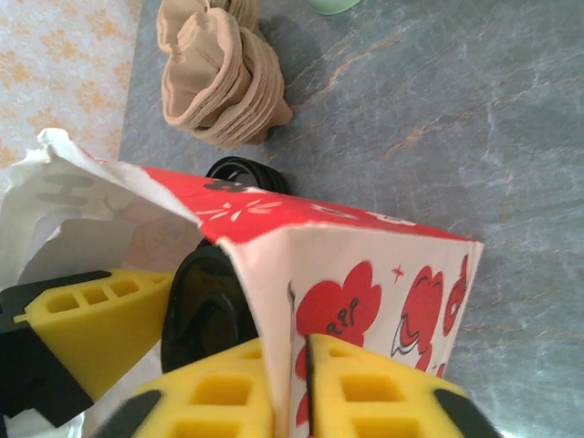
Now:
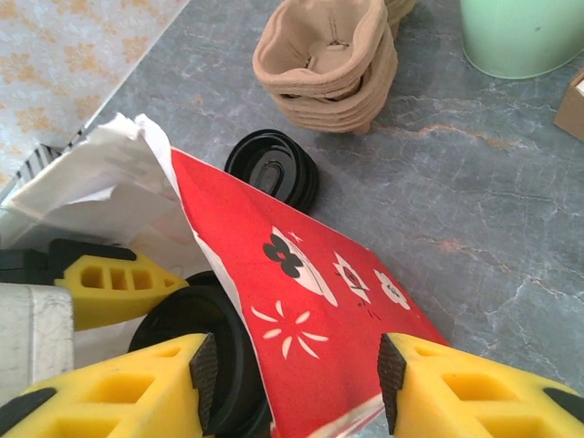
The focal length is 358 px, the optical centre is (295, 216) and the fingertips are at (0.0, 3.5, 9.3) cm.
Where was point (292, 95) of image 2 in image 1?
[205, 124]
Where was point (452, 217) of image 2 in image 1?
[398, 116]
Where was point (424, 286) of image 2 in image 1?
[419, 181]
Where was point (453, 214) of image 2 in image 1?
[397, 114]
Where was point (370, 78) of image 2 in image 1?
[254, 67]
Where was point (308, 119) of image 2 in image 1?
[236, 132]
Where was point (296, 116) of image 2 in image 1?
[225, 136]
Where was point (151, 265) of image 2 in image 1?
[130, 274]
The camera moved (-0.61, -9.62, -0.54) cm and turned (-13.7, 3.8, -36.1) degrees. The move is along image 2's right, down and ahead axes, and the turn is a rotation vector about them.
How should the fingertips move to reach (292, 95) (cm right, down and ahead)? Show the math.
Same point in image 1: (205, 124)
Lens distortion: small
With the camera's turn undone = (205, 124) rotated by (13.7, -3.8, 36.1) degrees = (279, -21)
Shift in y = -21 − 95 = -116 px
Pixels from centre = -21 − 216 = -237 px
Depth = (focal length × move down − pixels from centre × move ahead) / shift = (358 × (-9.62) − (-237) × (-0.54)) / (-116) = (-3443.96 − 127.98) / (-116) = -3571.94 / (-116) = 30.8 cm
Right of the camera = (x − centre x) × depth / focal length = (292 − 295) × 30.8 / 358 = -0.3 cm
Down from the camera = (y − centre y) × depth / focal length = (95 − 216) × 30.8 / 358 = -10.4 cm
From the fingertips = (right, down, depth) − fingertips = (-0.3, -10.4, 30.8) − (0.0, 3.5, 9.3) = (-0.3, -13.9, 21.5) cm
Between the fingers? no
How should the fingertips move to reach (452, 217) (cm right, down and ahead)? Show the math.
Same point in image 1: (398, 116)
Lens distortion: small
With the camera's turn undone = (398, 116) rotated by (13.7, -3.8, 36.1) degrees = (448, 105)
Shift in y = 105 − 217 = -112 px
Pixels from centre = 105 − 216 = -111 px
Depth = (focal length × move down − pixels from centre × move ahead) / shift = (358 × (-9.62) − (-111) × (-0.54)) / (-112) = (-3443.96 − 59.94) / (-112) = -3503.9 / (-112) = 31.3 cm
Right of the camera = (x − centre x) × depth / focal length = (452 − 295) × 31.3 / 358 = 13.7 cm
Down from the camera = (y − centre y) × depth / focal length = (217 − 216) × 31.3 / 358 = 0.1 cm
From the fingertips = (right, down, depth) − fingertips = (13.7, 0.1, 31.3) − (0.0, 3.5, 9.3) = (13.7, -3.4, 22.0) cm
Between the fingers? no
